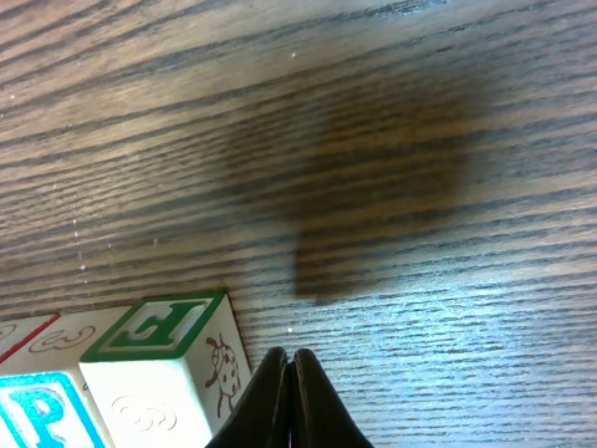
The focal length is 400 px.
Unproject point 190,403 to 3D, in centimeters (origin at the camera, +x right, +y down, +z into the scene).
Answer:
(-2.5, 4.1, 9.2)

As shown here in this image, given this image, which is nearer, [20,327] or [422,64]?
[422,64]

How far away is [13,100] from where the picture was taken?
0.348ft

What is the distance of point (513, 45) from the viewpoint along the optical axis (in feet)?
0.268

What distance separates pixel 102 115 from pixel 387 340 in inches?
3.78

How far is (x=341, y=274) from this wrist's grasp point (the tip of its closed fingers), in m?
0.028

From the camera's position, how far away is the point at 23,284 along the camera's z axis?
128mm

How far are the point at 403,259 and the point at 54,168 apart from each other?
0.323ft

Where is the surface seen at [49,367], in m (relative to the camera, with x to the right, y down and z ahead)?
(-0.063, 0.036, 0.099)

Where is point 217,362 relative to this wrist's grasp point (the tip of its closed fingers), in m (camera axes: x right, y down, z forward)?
(-0.018, 0.001, 0.008)

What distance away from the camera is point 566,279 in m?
0.096

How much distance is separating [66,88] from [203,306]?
6.7cm

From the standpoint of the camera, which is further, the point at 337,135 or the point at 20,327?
the point at 20,327

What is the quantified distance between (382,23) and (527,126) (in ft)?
0.124

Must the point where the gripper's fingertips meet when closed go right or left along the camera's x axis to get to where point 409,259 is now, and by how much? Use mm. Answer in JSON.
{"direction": "right", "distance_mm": 30}

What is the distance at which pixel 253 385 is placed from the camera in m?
0.073

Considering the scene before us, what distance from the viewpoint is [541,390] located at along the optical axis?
10.7 cm

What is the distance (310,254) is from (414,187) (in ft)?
0.102

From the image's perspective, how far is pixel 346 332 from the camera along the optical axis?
112mm

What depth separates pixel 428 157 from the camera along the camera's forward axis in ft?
0.302

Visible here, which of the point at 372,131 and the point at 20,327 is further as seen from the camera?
the point at 20,327

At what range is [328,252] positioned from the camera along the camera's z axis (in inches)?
4.11

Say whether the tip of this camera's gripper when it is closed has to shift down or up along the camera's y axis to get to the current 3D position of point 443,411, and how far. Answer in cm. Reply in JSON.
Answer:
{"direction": "down", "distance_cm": 1.9}

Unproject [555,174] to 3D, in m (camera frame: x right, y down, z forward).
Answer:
(0.056, -0.011, 0.088)

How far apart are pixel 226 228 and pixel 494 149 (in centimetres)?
6.7
